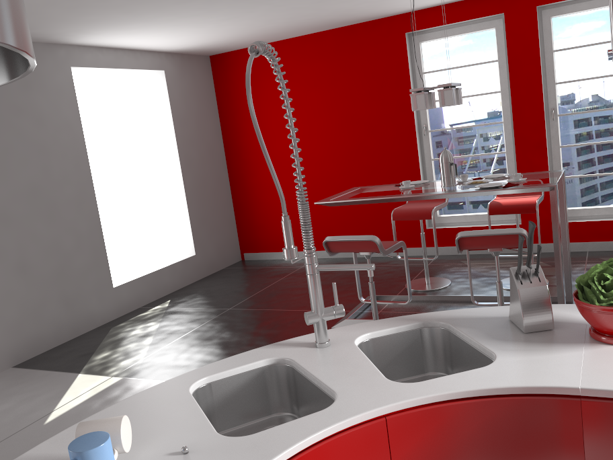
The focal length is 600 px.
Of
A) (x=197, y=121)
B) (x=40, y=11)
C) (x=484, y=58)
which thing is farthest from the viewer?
(x=197, y=121)

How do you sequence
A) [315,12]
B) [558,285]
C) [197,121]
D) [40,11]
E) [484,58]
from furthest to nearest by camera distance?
[197,121] → [484,58] → [315,12] → [40,11] → [558,285]

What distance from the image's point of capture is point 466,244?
345cm

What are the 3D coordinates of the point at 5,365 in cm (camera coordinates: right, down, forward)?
(-239, 108, 478)

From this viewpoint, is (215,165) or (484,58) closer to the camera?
(484,58)

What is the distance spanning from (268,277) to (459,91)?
10.4 ft

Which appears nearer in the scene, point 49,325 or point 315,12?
point 49,325

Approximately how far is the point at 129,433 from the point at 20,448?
8.27 ft

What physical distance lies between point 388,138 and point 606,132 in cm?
217

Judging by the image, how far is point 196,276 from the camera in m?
6.94

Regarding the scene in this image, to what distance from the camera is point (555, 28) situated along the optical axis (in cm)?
569

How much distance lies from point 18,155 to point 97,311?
1.59m

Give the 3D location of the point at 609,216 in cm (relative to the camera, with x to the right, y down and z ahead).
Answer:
(299, -13, 582)

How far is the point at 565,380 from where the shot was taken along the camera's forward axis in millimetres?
1416

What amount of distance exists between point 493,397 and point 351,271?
494cm

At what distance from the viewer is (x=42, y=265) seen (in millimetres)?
5112

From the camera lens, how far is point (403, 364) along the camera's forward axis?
1955 mm

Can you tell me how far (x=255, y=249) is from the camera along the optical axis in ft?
25.1

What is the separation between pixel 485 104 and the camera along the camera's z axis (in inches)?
241

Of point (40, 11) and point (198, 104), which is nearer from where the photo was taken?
point (40, 11)

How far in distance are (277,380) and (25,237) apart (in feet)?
12.8

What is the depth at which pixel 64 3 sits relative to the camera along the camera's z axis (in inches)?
159

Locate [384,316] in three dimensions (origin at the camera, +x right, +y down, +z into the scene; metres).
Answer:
(0.62, 0.69, 4.78)
